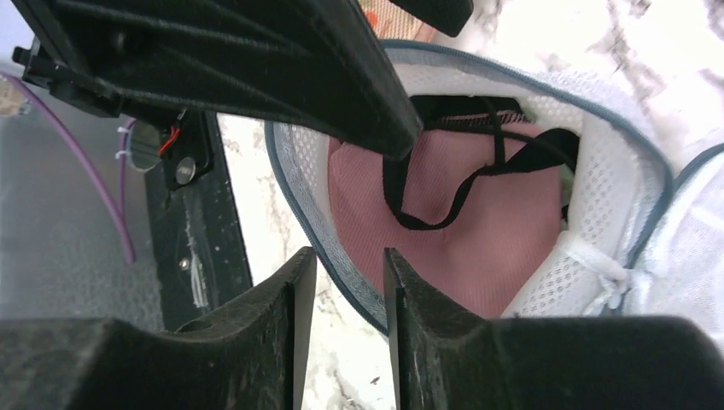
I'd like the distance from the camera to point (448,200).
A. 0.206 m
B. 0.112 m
A
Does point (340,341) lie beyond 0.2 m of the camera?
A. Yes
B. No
A
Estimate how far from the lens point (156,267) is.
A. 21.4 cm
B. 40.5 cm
B
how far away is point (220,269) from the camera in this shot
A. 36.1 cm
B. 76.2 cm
A
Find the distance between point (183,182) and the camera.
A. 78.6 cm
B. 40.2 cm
B
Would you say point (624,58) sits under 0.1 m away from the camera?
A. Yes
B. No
B
